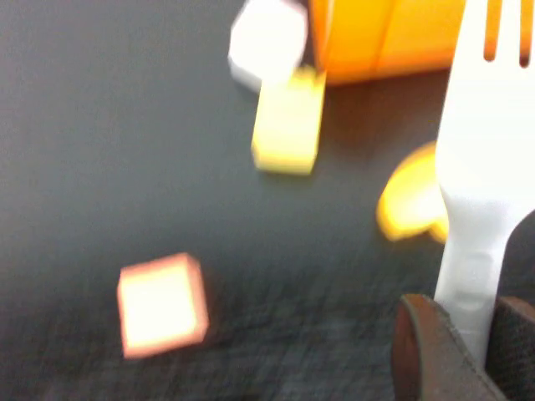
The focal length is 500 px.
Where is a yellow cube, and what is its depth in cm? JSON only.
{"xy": [290, 106], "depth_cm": 30.0}
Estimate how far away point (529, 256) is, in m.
0.31
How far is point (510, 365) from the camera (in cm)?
10.1
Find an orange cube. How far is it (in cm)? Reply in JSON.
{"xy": [160, 292], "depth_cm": 27.7}
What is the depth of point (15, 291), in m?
0.32
